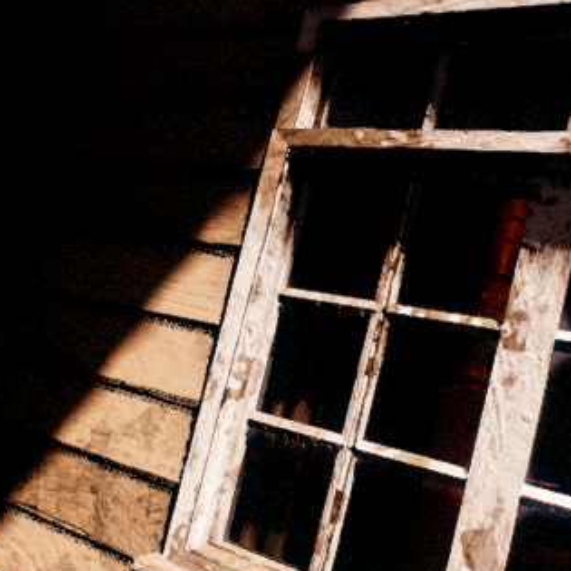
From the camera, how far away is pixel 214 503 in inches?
55.9

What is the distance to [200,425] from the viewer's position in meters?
1.42

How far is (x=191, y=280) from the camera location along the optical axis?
1.61 m

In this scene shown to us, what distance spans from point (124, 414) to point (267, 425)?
17.0 inches

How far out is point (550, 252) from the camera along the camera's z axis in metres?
1.26

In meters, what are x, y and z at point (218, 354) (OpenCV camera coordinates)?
(-0.17, 0.18, 1.46)

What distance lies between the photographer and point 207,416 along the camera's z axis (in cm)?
142

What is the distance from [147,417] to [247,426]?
0.29 m

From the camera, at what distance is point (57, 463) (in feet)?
5.42

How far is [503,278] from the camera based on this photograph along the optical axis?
3638 mm

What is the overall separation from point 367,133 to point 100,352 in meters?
0.95

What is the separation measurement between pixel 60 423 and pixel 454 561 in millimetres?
1154

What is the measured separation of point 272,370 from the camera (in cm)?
1483

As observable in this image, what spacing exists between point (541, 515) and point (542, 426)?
104 inches

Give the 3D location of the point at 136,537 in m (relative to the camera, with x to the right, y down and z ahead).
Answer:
(-0.39, 0.67, 1.45)

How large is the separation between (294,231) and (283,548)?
85 centimetres

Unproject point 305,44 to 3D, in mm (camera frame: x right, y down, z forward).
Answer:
(54, -615, 1613)

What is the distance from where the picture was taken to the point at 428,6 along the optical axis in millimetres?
1478
